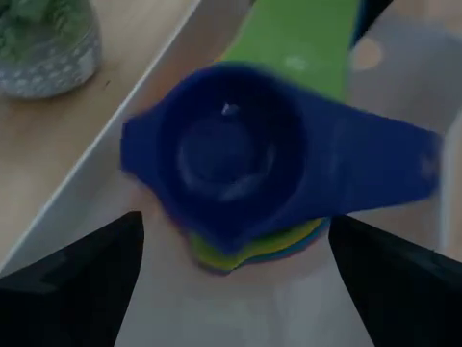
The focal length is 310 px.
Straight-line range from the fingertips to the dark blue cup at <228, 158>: 3 centimeters.
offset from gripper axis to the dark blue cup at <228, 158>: 1 centimeter to the left, 2 centimeters up.
